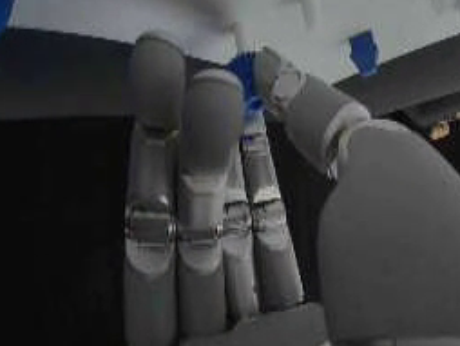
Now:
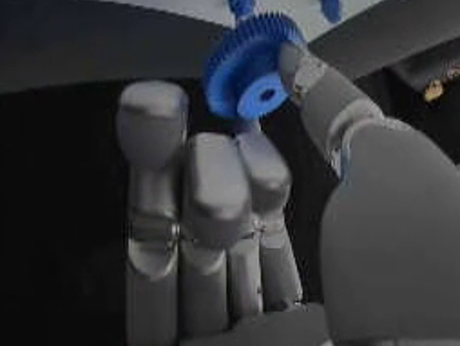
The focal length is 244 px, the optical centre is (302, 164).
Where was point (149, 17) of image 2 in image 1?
[110, 49]
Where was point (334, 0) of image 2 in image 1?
[369, 45]
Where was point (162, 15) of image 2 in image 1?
[128, 47]
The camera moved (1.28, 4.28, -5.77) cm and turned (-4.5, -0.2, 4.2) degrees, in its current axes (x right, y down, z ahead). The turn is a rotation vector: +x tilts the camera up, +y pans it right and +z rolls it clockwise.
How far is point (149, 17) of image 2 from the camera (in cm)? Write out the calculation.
In image 1: (110, 49)
Lens distortion: too large to triangulate
Estimated depth ~ 15.9 cm
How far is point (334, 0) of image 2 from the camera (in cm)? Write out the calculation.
In image 1: (369, 45)
Lens distortion: too large to triangulate
Estimated depth ~ 21.4 cm
